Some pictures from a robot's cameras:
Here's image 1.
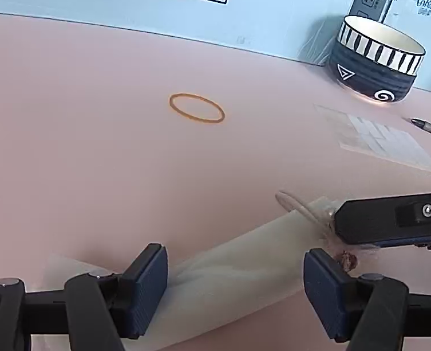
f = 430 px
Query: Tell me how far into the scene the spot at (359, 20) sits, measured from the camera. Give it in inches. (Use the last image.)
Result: 20.2 inches
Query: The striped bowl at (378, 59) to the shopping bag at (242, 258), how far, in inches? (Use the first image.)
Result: 14.5 inches
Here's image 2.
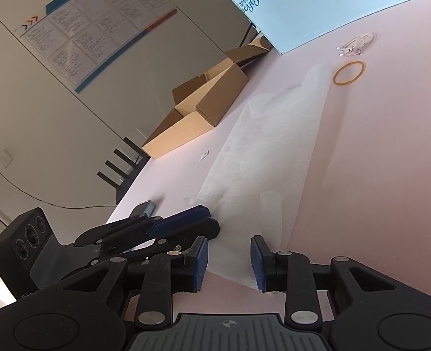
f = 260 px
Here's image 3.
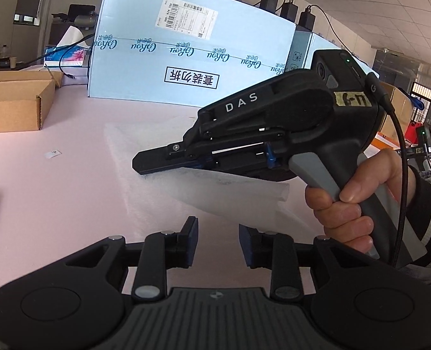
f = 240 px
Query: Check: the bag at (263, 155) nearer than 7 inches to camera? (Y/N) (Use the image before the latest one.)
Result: N
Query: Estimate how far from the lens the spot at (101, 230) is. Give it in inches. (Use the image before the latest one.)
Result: 10.0 inches
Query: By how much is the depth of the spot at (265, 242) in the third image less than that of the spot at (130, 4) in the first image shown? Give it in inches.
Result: 13.2 inches
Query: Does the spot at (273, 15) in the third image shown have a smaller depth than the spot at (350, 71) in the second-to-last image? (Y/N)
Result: N
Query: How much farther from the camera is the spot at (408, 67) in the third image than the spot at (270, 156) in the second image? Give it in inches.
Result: 153.2 inches
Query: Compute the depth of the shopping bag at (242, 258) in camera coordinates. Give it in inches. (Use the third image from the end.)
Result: 6.7 inches
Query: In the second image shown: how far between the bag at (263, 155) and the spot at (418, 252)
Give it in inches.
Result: 7.3 inches
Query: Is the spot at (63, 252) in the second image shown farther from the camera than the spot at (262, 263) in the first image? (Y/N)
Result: Y
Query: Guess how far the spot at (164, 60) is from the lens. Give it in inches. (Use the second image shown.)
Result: 72.6 inches
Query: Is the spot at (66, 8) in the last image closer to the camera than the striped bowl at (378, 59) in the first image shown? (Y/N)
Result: N
